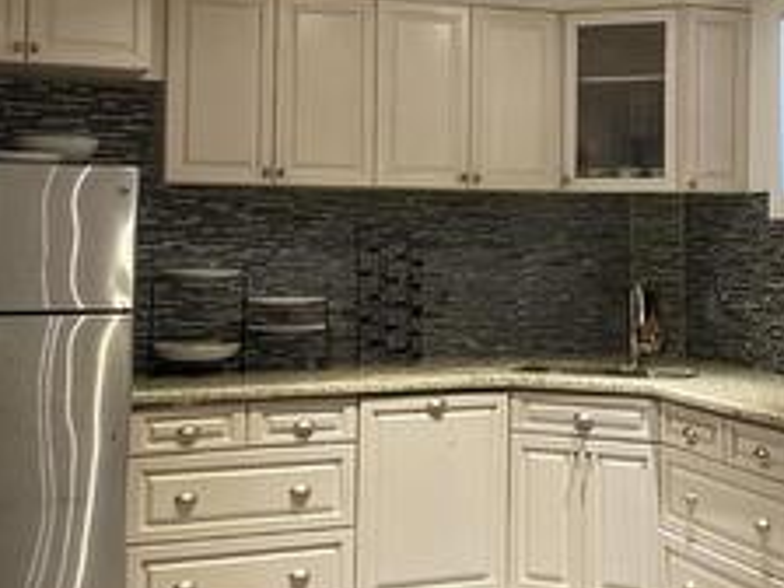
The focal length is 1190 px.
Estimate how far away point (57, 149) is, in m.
3.930
